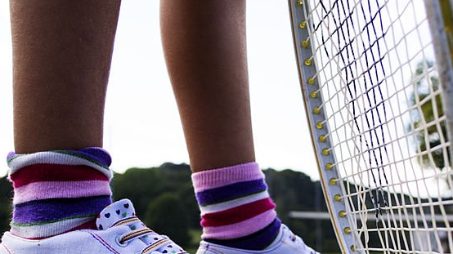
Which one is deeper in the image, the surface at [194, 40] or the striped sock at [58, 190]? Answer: The surface at [194, 40].
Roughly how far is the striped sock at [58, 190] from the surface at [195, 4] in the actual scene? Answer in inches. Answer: 10.2 in.
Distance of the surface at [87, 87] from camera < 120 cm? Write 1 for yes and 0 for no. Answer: 1
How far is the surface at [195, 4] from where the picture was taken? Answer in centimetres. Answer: 82.3 cm.
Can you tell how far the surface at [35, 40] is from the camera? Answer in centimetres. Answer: 64.4 cm.
